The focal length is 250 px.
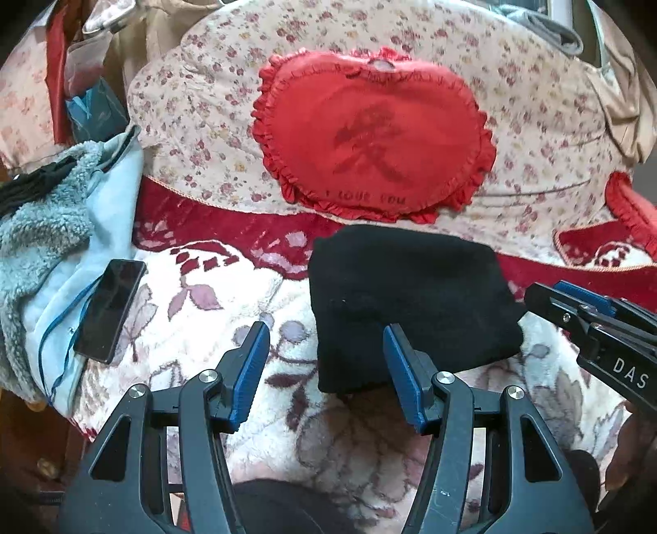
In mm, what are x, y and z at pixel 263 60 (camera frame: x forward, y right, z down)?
(422, -143, -479)

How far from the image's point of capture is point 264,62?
426mm

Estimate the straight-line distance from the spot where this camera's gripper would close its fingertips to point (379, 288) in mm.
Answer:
90

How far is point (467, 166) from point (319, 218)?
27.1cm

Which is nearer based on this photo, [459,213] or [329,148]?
[329,148]

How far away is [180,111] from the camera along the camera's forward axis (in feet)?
1.552

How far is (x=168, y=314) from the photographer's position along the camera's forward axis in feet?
0.823

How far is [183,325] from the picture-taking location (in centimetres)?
24.3

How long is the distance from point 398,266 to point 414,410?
0.527 ft

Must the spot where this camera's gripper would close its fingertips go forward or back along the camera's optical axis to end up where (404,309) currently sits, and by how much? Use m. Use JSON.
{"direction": "forward", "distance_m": 0.068}

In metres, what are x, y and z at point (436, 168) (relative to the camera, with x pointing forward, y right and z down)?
(0.361, 0.181, -0.163)

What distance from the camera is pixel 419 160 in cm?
35.5

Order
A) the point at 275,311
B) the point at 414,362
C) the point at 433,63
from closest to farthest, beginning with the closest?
1. the point at 414,362
2. the point at 275,311
3. the point at 433,63

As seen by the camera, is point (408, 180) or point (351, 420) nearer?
point (351, 420)

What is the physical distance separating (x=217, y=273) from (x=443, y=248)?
0.258 meters

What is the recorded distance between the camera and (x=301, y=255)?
0.308 m

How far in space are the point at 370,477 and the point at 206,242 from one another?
356 millimetres

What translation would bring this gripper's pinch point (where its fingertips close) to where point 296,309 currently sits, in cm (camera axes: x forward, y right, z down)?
(12.3, -2.9, 0.6)

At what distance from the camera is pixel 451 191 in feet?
1.257

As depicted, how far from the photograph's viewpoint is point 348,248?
0.733 ft

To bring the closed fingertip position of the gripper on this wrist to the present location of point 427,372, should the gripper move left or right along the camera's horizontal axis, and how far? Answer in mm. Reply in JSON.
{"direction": "right", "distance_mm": 38}

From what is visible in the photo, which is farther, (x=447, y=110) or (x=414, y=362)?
(x=447, y=110)

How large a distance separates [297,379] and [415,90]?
41.1 centimetres

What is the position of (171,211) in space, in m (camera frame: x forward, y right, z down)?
(0.390, -0.278, -0.104)

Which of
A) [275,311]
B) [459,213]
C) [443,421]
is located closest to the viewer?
[443,421]

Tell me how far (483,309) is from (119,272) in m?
0.457

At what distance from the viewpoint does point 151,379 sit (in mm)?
196
